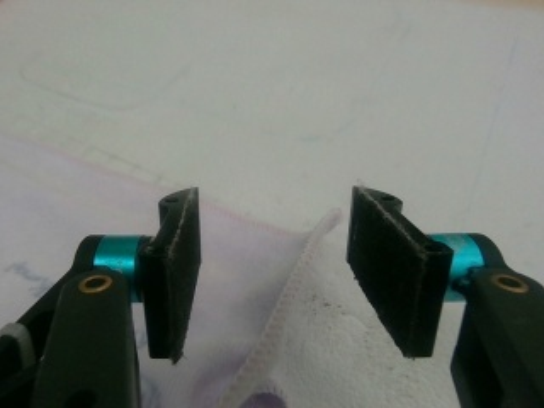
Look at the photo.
> camera to the spot at pixel (225, 252) distance pls
[A] 309 millimeters
[B] 177 millimeters
[B]
> Distance, the towel @ (5, 221) to the spot at pixel (267, 113)?
[A] 355 millimeters
[B] 167 millimeters
[B]
> what is distance of the spot at pixel (335, 226) to the camera
[A] 183 millimeters
[B] 273 millimeters
[A]
